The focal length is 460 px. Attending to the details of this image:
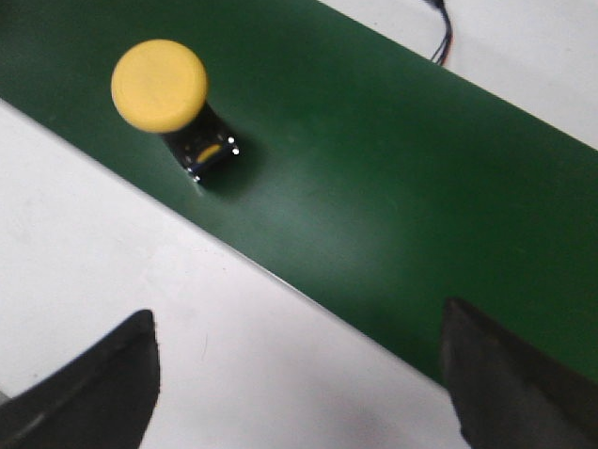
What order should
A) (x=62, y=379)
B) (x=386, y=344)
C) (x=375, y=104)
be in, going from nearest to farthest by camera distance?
(x=62, y=379), (x=386, y=344), (x=375, y=104)

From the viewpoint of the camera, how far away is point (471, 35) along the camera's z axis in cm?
33.3

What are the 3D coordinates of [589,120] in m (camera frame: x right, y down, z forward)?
(0.199, -0.072, 0.320)

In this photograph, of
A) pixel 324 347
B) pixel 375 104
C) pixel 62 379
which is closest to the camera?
pixel 62 379

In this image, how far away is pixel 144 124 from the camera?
0.173 m

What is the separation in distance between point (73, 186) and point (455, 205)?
9.89 inches

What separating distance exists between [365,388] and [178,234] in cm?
15.8

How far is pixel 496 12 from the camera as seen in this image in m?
0.336

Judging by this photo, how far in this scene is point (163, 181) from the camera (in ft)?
0.823

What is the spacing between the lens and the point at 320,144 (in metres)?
0.252

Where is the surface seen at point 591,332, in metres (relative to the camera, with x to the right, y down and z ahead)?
(0.145, 0.053, 0.234)

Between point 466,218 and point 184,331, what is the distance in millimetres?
188

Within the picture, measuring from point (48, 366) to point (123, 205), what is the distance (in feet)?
0.371

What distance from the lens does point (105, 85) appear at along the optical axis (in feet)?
0.856

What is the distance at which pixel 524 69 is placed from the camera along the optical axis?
32.8cm

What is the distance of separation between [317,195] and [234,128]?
0.059 meters

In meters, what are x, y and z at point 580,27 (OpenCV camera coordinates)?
(0.203, -0.142, 0.334)

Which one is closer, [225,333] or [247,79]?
[247,79]

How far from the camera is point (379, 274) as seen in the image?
240 millimetres

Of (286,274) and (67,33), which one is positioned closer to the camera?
(286,274)

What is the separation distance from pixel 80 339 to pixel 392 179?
0.734 feet

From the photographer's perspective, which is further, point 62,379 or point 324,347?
point 324,347

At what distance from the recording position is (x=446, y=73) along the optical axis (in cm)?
25.7
